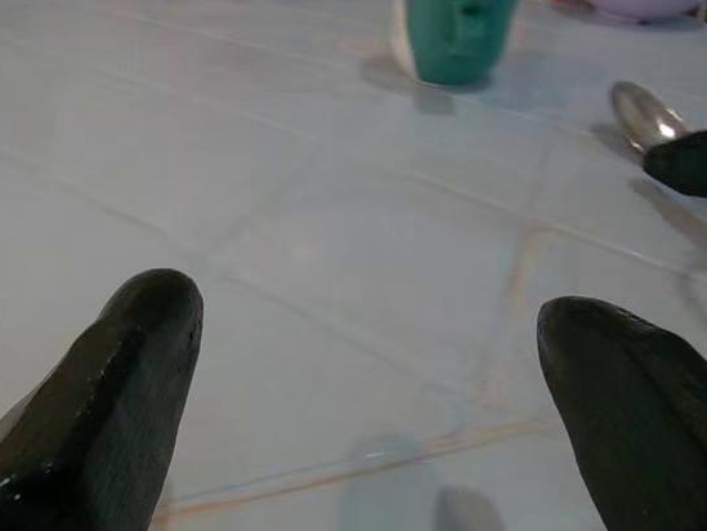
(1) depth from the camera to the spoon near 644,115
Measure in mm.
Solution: 296
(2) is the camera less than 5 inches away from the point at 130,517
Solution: yes
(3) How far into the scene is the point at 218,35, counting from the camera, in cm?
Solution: 43.7
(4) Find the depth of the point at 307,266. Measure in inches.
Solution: 8.3
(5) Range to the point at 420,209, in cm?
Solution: 24.7
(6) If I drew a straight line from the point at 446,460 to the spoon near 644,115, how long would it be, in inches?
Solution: 9.8
